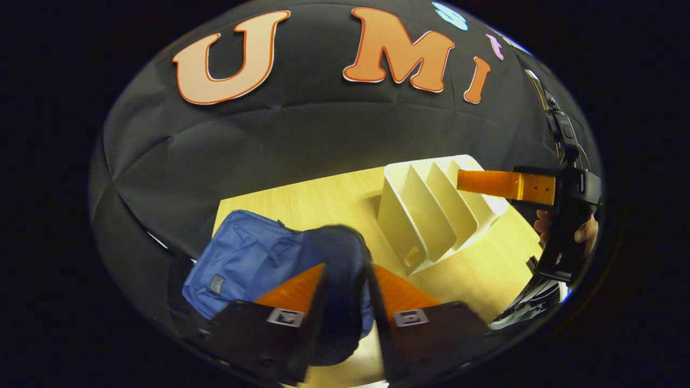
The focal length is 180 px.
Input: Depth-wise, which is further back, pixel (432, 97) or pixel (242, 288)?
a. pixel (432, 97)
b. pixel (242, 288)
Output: a
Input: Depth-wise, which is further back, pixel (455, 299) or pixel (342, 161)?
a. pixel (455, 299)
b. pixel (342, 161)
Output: b
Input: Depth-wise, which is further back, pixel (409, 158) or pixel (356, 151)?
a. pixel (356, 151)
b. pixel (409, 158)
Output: b
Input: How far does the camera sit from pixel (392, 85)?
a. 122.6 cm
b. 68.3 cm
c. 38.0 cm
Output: c
